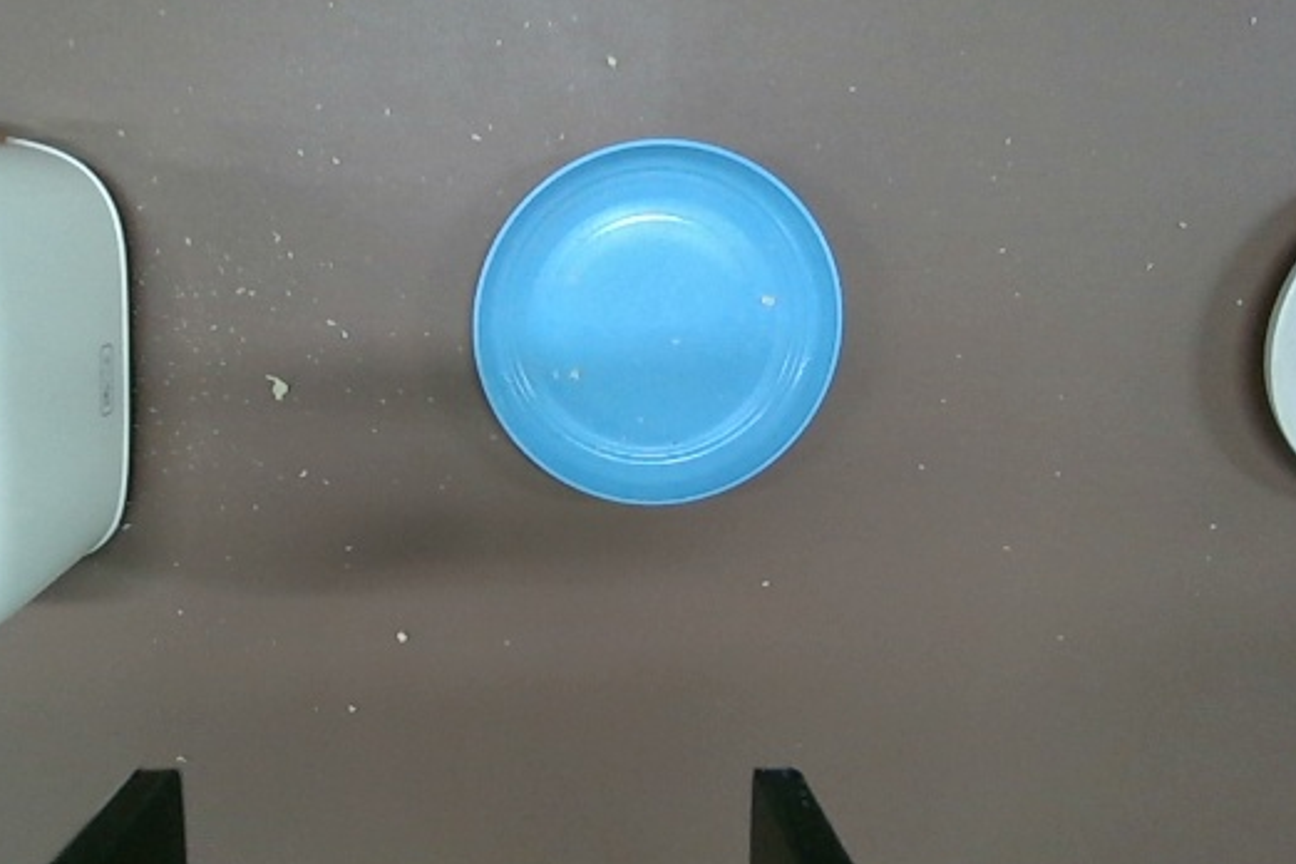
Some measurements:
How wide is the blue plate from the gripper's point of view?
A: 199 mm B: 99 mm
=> A
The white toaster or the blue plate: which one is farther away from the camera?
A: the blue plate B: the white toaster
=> A
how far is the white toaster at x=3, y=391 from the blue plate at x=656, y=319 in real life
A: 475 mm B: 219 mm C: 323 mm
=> C
